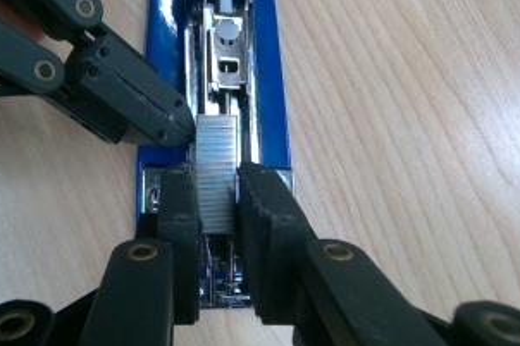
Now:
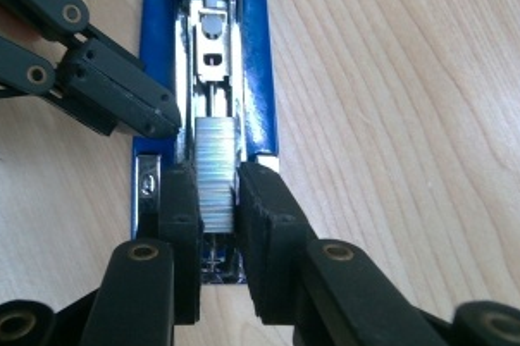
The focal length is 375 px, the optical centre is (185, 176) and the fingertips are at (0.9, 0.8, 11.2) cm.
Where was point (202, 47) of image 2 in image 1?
[216, 53]
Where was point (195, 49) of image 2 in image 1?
[209, 55]
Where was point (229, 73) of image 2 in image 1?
[246, 81]
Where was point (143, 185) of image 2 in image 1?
[151, 200]
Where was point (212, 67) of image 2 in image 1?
[227, 75]
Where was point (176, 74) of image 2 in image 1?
[186, 83]
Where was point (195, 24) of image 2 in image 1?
[209, 30]
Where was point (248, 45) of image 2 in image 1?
[260, 55]
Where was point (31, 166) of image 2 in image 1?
[25, 179]
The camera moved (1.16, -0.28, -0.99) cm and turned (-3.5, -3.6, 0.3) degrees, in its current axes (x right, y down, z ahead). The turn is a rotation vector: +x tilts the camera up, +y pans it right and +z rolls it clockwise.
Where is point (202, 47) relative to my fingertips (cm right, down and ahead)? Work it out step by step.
Match in image 1: (216, 53)
Lens distortion: small
Corrected for the turn = (216, 53) rotated by (3.5, 3.6, -0.3) degrees = (240, 26)
Disparity in x = 240 - 202 = 38 px
Pixels from centre = 240 - 185 = 55 px
Depth = (focal length · move right - pixels from centre · move ahead) / disparity = (375 · 1.16 - 55 · (-0.99)) / 38 = (435 - (-54.45)) / 38 = 489.45 / 38 = 12.9 cm
Right of the camera = (x - centre x) · depth / focal length = (202 - 185) · 12.9 / 375 = 0.6 cm
Down from the camera = (y - centre y) · depth / focal length = (47 - 176) · 12.9 / 375 = -4.4 cm
From the fingertips = (right, down, depth) - fingertips = (0.6, -4.4, 12.9) - (0.9, 0.8, 11.2) = (-0.3, -5.2, 1.7) cm
Between the fingers? no
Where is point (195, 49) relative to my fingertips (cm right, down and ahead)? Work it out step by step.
Match in image 1: (209, 55)
Lens distortion: small
Corrected for the turn = (209, 55) rotated by (3.5, 3.6, -0.3) degrees = (233, 28)
Disparity in x = 233 - 195 = 38 px
Pixels from centre = 233 - 185 = 48 px
Depth = (focal length · move right - pixels from centre · move ahead) / disparity = (375 · 1.16 - 48 · (-0.99)) / 38 = (435 - (-47.52)) / 38 = 482.52 / 38 = 12.7 cm
Right of the camera = (x - centre x) · depth / focal length = (195 - 185) · 12.7 / 375 = 0.3 cm
Down from the camera = (y - centre y) · depth / focal length = (49 - 176) · 12.7 / 375 = -4.3 cm
From the fingertips = (right, down, depth) - fingertips = (0.3, -4.3, 12.7) - (0.9, 0.8, 11.2) = (-0.6, -5.1, 1.5) cm
Between the fingers? no
